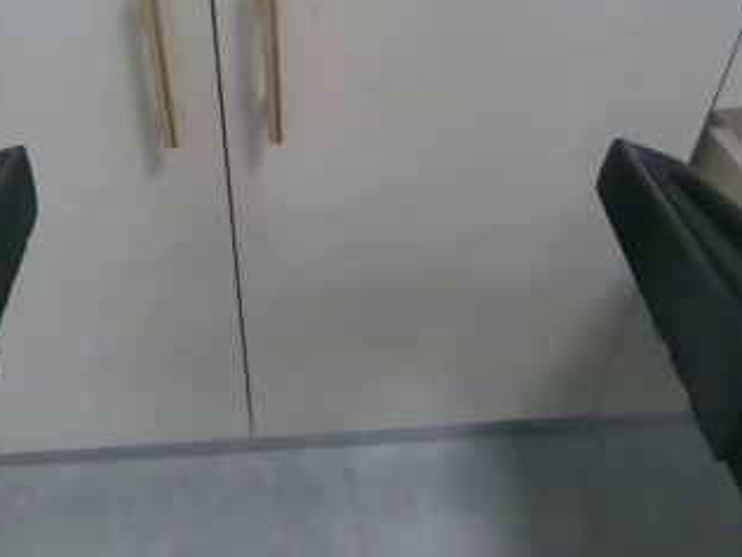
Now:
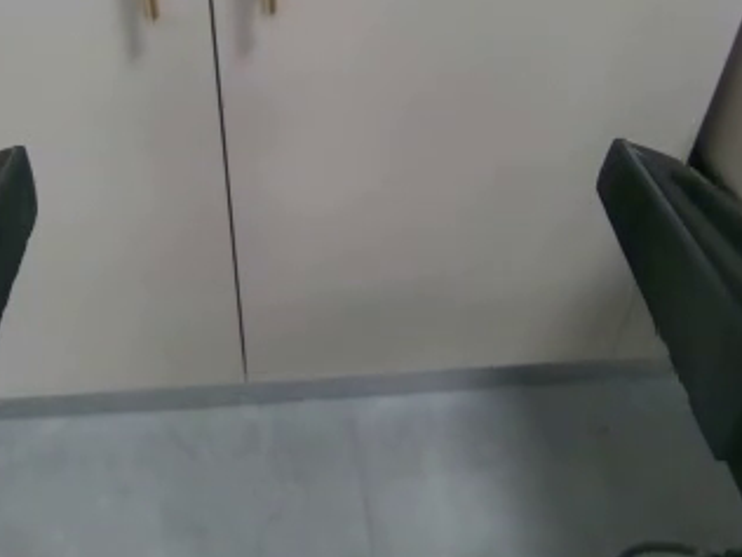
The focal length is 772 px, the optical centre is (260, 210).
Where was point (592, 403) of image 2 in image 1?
[573, 450]
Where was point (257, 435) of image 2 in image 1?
[261, 481]
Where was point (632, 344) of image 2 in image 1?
[609, 401]
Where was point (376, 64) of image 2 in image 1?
[371, 174]
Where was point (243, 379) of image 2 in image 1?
[247, 433]
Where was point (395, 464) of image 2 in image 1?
[389, 509]
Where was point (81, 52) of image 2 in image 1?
[105, 167]
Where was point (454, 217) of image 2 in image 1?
[443, 297]
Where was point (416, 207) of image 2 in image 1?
[408, 290]
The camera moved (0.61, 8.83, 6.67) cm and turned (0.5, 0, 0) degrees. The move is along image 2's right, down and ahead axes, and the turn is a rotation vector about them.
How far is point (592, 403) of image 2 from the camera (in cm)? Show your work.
Same point in image 1: (573, 450)
Lens distortion: small
Corrected for the turn = (573, 450) rotated by (-0.5, 0, 0) degrees = (574, 457)
Shift in y = 457 - 403 = 54 px
Pixels from centre = 457 - 210 = 247 px
Depth = (focal length * move down - pixels from centre * move ahead) / shift = (772 * 8.83 - 247 * 6.67) / 54 = (6816.76 - 1647.49) / 54 = 5169.27 / 54 = 95.7 cm
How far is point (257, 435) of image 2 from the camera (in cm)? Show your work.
Same point in image 1: (261, 481)
Lens distortion: small
Corrected for the turn = (261, 481) rotated by (-0.5, 0, 0) degrees = (261, 489)
Shift in y = 489 - 435 = 54 px
Pixels from centre = 489 - 210 = 279 px
Depth = (focal length * move down - pixels from centre * move ahead) / shift = (772 * 8.83 - 279 * 6.67) / 54 = (6816.76 - 1860.93) / 54 = 4955.83 / 54 = 91.8 cm
